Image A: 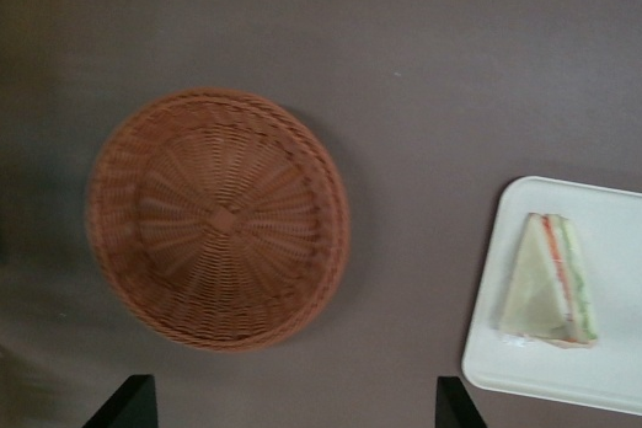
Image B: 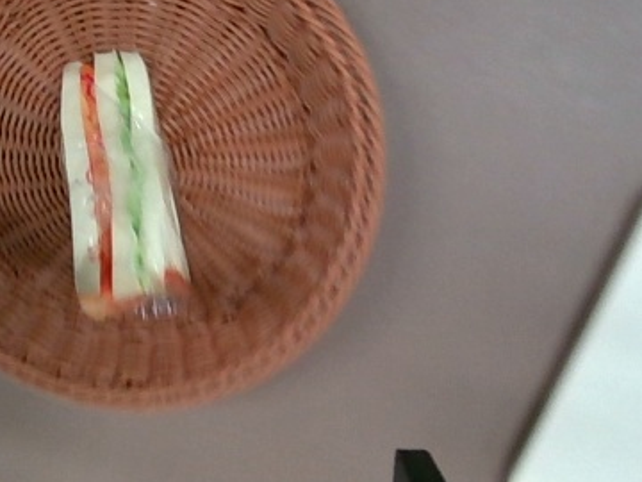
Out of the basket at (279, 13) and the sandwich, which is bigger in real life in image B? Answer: The basket.
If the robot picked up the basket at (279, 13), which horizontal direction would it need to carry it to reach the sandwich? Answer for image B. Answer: Left.
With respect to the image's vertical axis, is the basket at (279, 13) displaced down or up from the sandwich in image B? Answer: Up.
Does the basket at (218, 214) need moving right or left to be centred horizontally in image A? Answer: Right.
